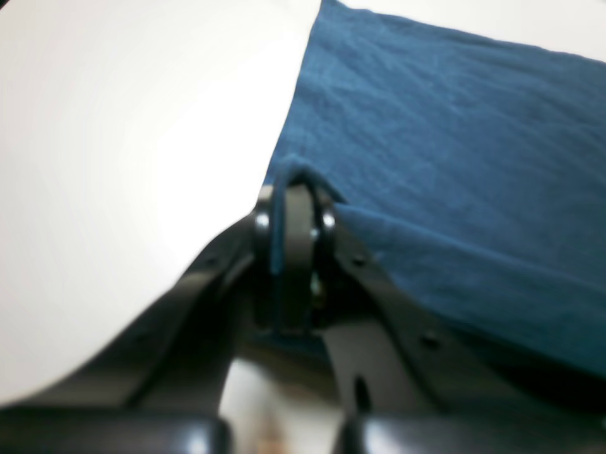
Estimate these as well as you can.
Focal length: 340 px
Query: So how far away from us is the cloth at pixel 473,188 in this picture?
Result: 9.6 inches
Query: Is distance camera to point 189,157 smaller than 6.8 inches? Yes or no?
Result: no
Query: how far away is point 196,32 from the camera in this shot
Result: 11.8 inches
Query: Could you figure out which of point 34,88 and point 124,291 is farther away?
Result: point 34,88
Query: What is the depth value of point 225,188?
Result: 9.0 inches
